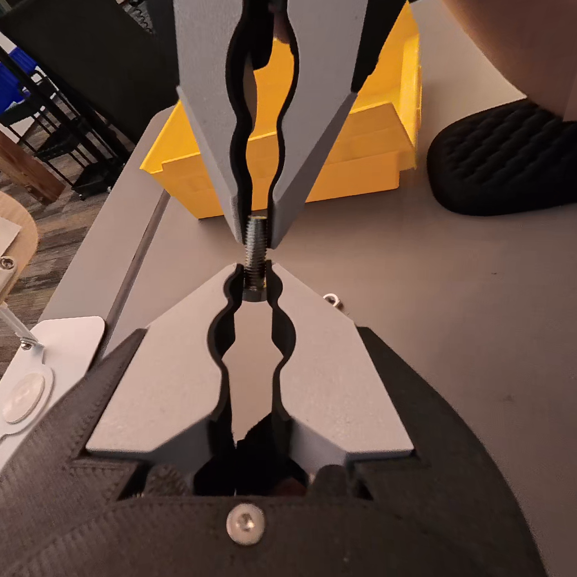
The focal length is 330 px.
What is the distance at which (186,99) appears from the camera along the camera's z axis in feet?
0.391

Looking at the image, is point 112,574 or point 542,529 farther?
point 542,529

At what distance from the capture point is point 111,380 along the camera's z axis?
0.075m

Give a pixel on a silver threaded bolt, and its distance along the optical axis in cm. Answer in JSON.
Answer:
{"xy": [254, 263], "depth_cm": 13.7}

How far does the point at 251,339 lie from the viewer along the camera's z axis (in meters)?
0.316

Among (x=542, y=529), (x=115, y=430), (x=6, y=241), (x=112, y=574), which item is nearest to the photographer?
(x=112, y=574)

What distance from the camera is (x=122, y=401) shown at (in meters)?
0.070

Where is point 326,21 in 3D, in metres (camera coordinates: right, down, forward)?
(0.011, -0.083, 0.106)

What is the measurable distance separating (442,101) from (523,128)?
0.396ft

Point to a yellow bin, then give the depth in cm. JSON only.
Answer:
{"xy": [353, 165], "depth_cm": 33.2}

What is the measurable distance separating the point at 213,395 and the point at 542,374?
0.236 metres

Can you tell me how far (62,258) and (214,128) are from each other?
2.432 metres

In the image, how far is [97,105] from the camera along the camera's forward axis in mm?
774

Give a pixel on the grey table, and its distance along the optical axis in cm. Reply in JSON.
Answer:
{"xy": [459, 327], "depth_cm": 25.9}

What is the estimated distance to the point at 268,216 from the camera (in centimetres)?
13.4

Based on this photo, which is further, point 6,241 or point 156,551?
point 6,241

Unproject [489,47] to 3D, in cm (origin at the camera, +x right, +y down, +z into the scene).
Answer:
(13.4, -16.5, 24.4)

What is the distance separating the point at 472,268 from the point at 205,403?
0.884 feet

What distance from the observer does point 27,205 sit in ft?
9.345

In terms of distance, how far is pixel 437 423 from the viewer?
72 mm
